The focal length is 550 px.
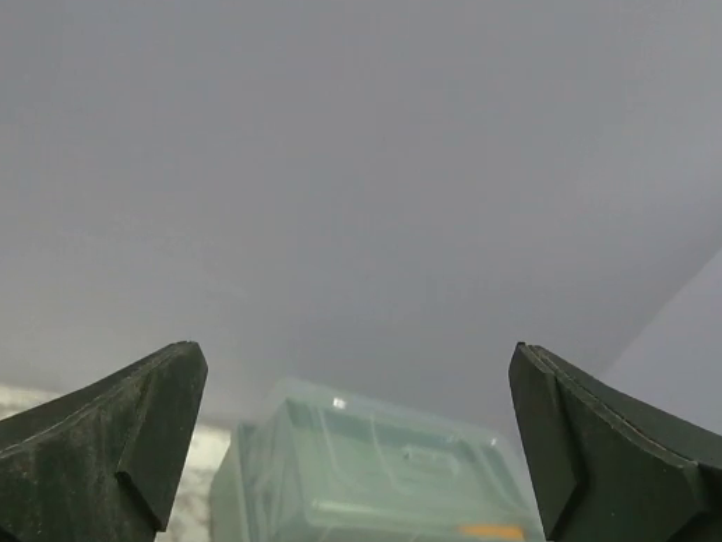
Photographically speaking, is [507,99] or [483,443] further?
[483,443]

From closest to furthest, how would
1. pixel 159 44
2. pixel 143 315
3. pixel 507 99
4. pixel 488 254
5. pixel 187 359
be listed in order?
1. pixel 187 359
2. pixel 159 44
3. pixel 507 99
4. pixel 143 315
5. pixel 488 254

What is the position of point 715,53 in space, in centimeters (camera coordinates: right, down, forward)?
(44.3, -27.1, 66.9)

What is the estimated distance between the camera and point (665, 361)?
899mm

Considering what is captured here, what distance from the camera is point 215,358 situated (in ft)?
2.463

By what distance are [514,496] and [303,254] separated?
0.429m

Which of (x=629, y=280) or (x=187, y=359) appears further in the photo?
(x=629, y=280)

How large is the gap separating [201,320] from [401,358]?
1.006 ft

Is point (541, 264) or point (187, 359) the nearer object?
point (187, 359)

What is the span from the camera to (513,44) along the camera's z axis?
1.973 ft

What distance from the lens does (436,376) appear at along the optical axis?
0.888 meters

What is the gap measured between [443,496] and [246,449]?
238 mm

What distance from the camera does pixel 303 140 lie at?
608 mm

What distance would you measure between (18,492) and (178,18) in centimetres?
52.3

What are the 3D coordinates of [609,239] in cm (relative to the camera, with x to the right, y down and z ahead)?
(37.3, -4.7, 80.7)

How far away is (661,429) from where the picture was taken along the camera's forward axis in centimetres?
8.5

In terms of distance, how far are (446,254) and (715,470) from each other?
694 mm

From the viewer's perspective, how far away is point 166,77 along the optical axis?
53.9cm

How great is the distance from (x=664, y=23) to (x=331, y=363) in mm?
612

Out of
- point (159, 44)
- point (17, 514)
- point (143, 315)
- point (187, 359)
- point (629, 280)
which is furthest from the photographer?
point (629, 280)

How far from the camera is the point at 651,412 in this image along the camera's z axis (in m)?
0.093

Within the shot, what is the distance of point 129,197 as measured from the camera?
597 millimetres

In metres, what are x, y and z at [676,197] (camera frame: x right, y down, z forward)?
(0.466, -0.108, 0.789)
